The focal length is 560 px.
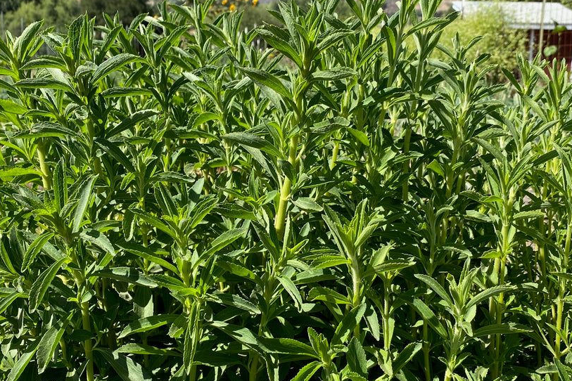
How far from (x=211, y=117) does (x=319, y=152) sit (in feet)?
0.97

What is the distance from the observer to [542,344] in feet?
4.20

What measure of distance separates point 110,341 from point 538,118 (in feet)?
3.77

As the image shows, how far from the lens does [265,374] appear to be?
1.17 meters

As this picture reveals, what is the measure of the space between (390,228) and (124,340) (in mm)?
630

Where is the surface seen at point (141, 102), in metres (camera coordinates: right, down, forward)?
(-0.43, -0.26, 1.67)

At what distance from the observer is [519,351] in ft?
4.67

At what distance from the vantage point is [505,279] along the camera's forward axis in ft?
4.37

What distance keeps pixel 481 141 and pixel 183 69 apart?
30.7 inches

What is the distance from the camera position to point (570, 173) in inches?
47.5

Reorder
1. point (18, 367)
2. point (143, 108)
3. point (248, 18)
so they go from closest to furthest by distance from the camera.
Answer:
1. point (18, 367)
2. point (143, 108)
3. point (248, 18)

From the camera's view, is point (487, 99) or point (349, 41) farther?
point (487, 99)

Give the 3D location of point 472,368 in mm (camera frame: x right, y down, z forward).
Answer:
(417, 399, 1253)

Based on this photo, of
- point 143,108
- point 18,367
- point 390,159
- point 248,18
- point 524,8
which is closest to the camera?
point 18,367

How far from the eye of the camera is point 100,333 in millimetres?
1056

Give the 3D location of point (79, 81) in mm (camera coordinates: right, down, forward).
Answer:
(-393, -208, 1063)

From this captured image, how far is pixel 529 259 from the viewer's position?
4.65 ft

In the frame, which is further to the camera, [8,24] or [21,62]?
[8,24]

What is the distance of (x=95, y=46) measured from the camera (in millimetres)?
1430

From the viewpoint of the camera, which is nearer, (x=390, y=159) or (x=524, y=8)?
(x=390, y=159)

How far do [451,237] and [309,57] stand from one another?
56 centimetres

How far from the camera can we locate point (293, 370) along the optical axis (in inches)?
47.7

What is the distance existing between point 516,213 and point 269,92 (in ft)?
1.91
